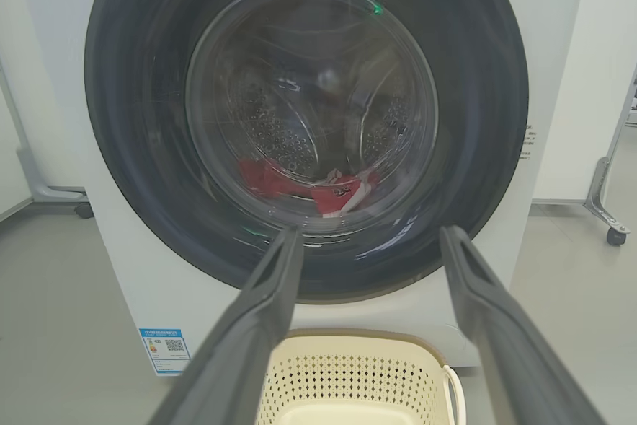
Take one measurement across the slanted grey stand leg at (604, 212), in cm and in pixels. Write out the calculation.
True size ≈ 22.7 cm
Endpoints: (594, 174), (614, 245)
Size in the image = sqrt((614 - 594)^2 + (245 - 174)^2) = 74 px
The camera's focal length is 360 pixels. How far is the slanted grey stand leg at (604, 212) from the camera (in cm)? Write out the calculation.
Distance from the camera = focal length * true size / size in the image = 360 * 22.7 / 74 = 110.4 cm
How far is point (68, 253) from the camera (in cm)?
89.5
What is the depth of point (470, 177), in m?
0.412
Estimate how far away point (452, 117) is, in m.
0.399
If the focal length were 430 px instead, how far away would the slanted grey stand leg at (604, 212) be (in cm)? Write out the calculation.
Distance from the camera = focal length * true size / size in the image = 430 * 22.7 / 74 = 131.9 cm
